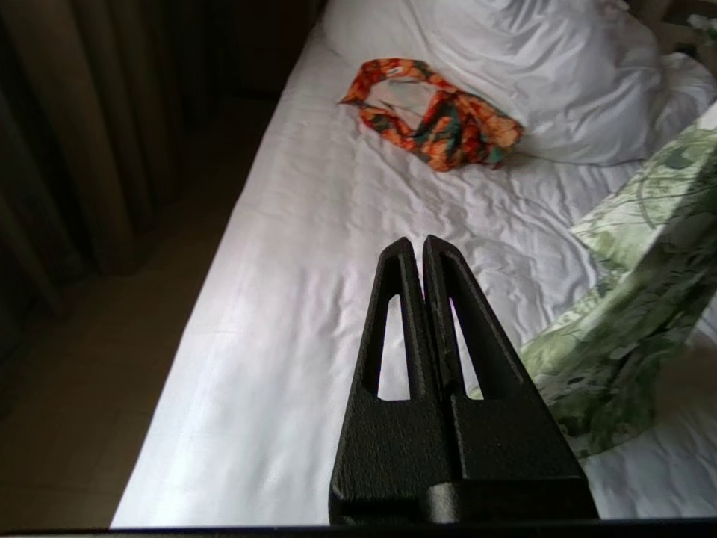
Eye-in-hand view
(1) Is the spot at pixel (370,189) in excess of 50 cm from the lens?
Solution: yes
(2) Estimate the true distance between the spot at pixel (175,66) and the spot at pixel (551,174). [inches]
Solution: 57.8
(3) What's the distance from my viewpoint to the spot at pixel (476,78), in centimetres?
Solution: 118.8
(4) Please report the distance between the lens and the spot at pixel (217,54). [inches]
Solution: 82.0
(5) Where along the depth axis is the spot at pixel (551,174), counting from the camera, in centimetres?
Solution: 117.8
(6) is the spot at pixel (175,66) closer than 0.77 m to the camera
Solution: no
